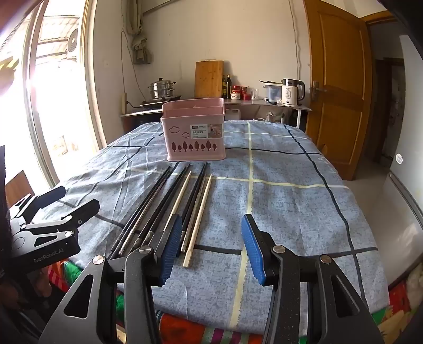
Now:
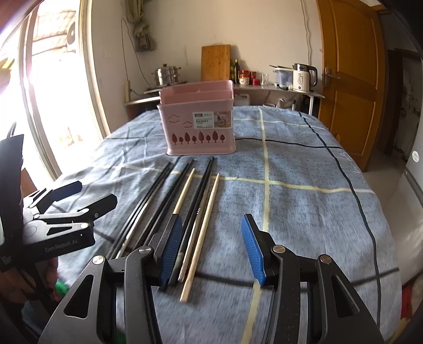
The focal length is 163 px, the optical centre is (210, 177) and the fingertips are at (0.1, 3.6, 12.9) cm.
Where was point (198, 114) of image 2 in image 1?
[195, 126]
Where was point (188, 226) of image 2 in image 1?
[187, 213]
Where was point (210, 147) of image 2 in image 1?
[204, 154]
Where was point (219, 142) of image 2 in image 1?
[211, 150]
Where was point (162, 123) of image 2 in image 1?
[164, 134]
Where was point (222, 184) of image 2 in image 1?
[214, 182]
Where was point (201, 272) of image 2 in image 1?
[199, 245]
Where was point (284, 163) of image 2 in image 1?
[266, 166]
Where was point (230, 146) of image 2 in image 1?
[220, 153]
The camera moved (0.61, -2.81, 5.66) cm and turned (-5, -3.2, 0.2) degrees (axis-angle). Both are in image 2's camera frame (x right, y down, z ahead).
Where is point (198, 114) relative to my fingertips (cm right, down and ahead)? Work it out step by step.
Match in image 1: (195, 126)
Lens distortion: small
Without the rotation = (195, 126) rotated by (5, 3.2, -0.2) degrees = (204, 110)
Shift in x = 204 - 198 = 6 px, too small to triangulate
Depth ≈ 28.5 cm
Right of the camera ≈ -2.2 cm
Down from the camera ≈ -11.8 cm
From the fingertips = (right, down, depth) - fingertips = (-2.2, -11.8, 28.5) - (0.1, 3.6, 12.9) = (-2.3, -15.4, 15.6) cm
Would the fingertips close on that exact spot? no
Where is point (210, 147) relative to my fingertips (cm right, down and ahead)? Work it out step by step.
Match in image 1: (204, 154)
Lens distortion: small
Without the rotation = (204, 154) rotated by (5, 3.2, -0.2) degrees = (213, 139)
Shift in y = 139 - 147 = -8 px, too small to triangulate
Depth ≈ 32.7 cm
Right of the camera = (x - centre x) × depth / focal length = (210 - 210) × 32.7 / 163 = 0.0 cm
Down from the camera = (y - centre y) × depth / focal length = (147 - 177) × 32.7 / 163 = -6.0 cm
From the fingertips = (right, down, depth) - fingertips = (0.0, -6.0, 32.7) - (0.1, 3.6, 12.9) = (-0.1, -9.6, 19.8) cm
Would the fingertips close on that exact spot? no
